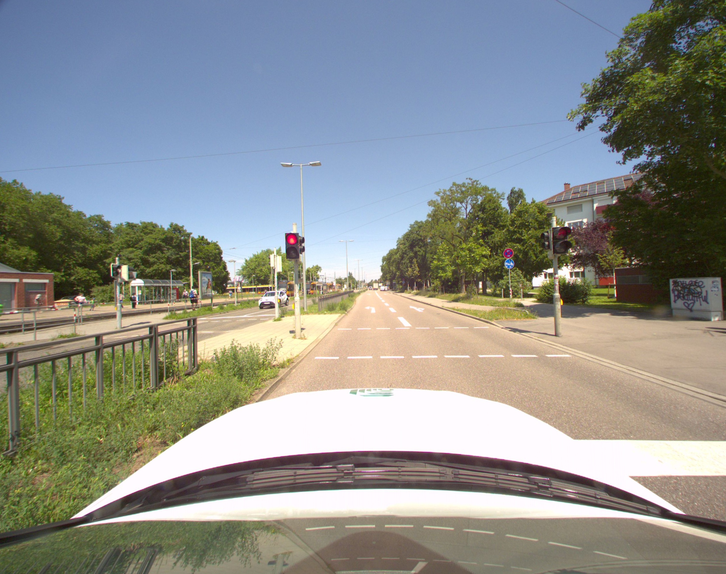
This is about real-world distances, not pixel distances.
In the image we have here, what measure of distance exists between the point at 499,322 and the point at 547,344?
3372 mm

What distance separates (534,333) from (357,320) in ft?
22.4

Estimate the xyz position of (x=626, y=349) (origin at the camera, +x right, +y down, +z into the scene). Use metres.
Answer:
(5.66, 1.38, 5.95)

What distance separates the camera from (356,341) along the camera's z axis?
753cm

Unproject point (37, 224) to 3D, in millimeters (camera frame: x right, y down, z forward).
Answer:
(-56047, -10152, 46034)

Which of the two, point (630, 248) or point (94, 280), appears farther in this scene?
point (94, 280)

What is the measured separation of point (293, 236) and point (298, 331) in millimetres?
2717

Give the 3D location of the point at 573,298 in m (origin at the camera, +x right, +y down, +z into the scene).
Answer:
(12.95, 0.84, 17.12)

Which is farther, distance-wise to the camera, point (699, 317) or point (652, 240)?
point (652, 240)

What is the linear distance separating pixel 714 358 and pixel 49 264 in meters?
80.7

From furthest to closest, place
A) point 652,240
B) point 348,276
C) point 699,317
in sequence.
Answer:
point 348,276 > point 652,240 > point 699,317

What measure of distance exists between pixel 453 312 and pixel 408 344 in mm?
9225

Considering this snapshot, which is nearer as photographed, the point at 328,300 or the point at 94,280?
the point at 328,300

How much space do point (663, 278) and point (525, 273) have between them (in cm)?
1754

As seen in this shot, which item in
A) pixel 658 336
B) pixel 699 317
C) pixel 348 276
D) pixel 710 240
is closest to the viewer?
pixel 658 336

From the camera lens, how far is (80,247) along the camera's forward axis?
60.4 m

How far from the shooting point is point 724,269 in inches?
374

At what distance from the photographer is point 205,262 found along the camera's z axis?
64579 mm

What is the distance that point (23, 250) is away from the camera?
43906mm

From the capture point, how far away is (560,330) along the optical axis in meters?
7.65

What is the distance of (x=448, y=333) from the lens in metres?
8.69

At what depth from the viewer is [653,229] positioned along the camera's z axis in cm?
1103

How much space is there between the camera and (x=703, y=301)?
29.3 ft
